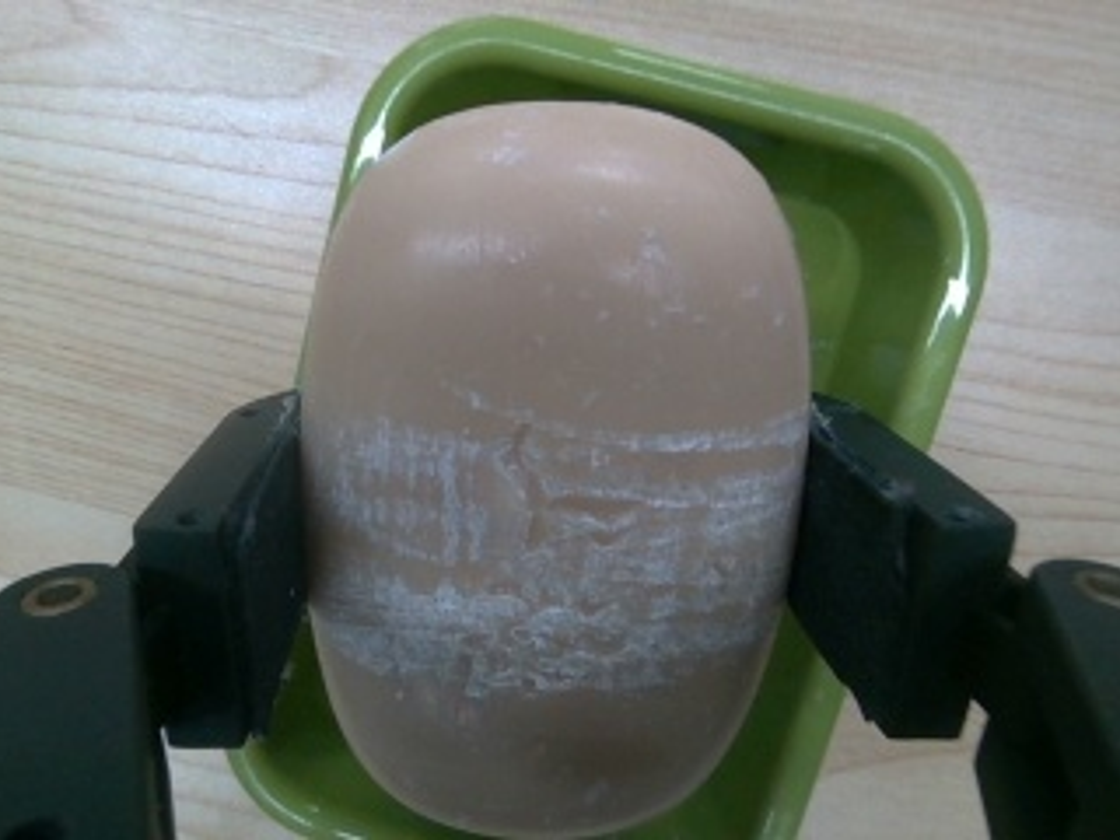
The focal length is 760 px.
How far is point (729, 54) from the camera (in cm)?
13.7
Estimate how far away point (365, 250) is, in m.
0.069
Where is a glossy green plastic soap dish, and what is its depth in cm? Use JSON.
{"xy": [869, 183], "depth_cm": 11.0}
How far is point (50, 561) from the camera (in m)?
0.157
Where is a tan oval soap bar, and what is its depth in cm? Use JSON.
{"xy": [554, 369], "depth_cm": 6.4}
